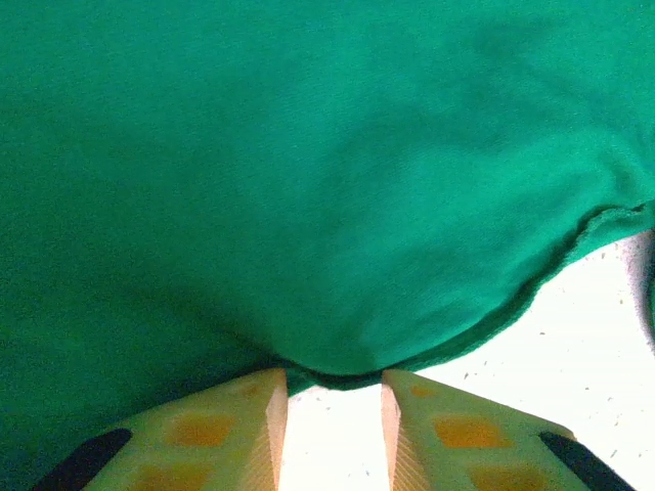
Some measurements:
depth from camera for the surface at (x=548, y=404)
No need to be exact. Tell me briefly. Answer: Estimated at 0.15 m.
I'd like to know the distance between the surface at (x=606, y=71) and the surface at (x=209, y=241). No need to be exact. Tell me briefly. Answer: It comes to 0.14 m.
Can you measure the surface at (x=55, y=402) to the surface at (x=467, y=52)? No need to be exact. Tell me briefly. Answer: Just about 0.13 m.
What depth does the camera see the surface at (x=74, y=328) at? No need to be exact. Tell me briefly. Answer: Estimated at 0.08 m.
how far is the surface at (x=509, y=90) from the surface at (x=74, y=328) in real life
No need to be exact. Tell me briefly. Answer: Roughly 0.12 m.
Is the surface at (x=606, y=71) more distant from the camera than 0.058 m? Answer: Yes.
Camera-to-surface at (x=467, y=52) range? No need to be exact. Tell me briefly. Answer: Estimated at 0.11 m.
